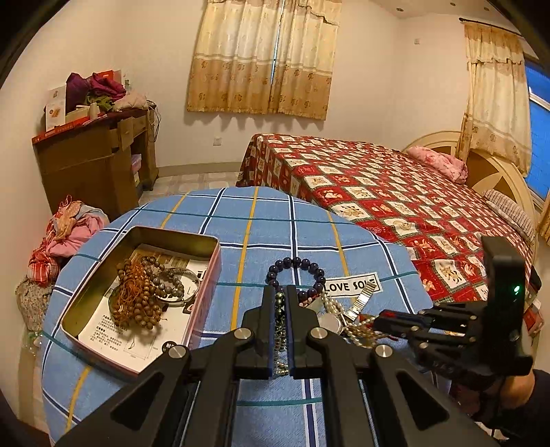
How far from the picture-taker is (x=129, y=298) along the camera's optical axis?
0.582 ft

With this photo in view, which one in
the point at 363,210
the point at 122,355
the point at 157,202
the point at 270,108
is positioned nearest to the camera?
the point at 122,355

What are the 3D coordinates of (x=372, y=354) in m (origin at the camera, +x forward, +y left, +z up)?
(0.065, -0.036, -0.044)

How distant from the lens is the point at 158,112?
5.214 feet

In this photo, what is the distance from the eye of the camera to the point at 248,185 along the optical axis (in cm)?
154.9

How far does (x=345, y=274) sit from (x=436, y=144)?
2.35 m

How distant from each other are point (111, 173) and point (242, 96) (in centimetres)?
147.2

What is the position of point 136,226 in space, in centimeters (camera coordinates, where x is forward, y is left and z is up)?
(27.3, 21.6, 1.6)

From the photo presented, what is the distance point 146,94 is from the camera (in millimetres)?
1411

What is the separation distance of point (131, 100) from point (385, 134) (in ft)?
9.41

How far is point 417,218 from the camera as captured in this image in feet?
1.68

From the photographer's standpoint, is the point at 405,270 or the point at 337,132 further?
the point at 337,132

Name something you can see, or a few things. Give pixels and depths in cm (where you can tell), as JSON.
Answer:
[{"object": "brown cabinet", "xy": [93, 165]}, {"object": "blue plaid cloth", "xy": [258, 224], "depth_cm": 38.8}, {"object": "tin", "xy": [203, 299], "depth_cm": 21.0}, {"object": "red quilt", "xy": [395, 193], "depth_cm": 66.3}]

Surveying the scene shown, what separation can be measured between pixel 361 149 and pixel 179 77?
70.83 inches

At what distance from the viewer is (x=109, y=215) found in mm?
965

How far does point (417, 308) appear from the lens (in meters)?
0.24

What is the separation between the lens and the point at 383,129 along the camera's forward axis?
2341 mm
